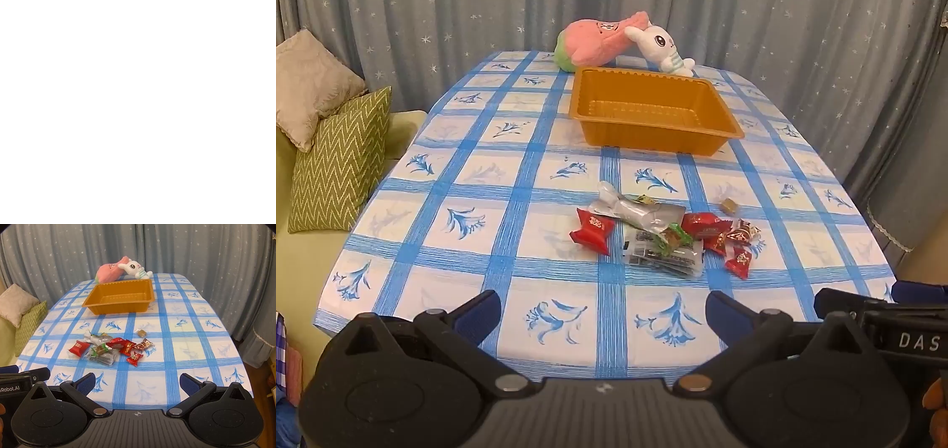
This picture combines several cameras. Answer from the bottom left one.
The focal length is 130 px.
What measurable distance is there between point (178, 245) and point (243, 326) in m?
1.105

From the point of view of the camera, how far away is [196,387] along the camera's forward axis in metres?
0.094

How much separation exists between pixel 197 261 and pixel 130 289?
631 millimetres

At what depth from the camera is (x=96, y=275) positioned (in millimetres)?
674

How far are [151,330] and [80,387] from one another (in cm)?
32.9

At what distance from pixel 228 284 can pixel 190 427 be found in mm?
1262

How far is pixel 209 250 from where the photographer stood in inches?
25.85

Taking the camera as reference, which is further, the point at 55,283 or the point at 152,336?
the point at 55,283

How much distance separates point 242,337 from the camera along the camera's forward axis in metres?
1.197

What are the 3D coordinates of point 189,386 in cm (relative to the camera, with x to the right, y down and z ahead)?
(4.7, 3.9, 10.5)

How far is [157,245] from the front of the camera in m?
0.673

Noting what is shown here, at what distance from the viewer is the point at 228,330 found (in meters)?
1.124

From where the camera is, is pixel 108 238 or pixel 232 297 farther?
pixel 232 297

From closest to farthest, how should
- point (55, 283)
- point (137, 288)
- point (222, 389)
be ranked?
1. point (222, 389)
2. point (137, 288)
3. point (55, 283)

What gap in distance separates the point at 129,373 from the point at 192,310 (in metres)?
0.348

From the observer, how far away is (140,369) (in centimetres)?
30.6

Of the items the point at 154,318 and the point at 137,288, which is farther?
the point at 137,288

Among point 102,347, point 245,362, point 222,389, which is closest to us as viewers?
point 222,389

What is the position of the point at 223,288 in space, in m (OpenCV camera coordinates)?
(0.785, -0.504, 0.902)

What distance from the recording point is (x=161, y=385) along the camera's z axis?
0.887 ft

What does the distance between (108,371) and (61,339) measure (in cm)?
24.6

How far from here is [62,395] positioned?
7.5 cm

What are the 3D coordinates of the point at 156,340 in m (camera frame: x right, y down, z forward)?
(0.056, -0.010, 0.371)
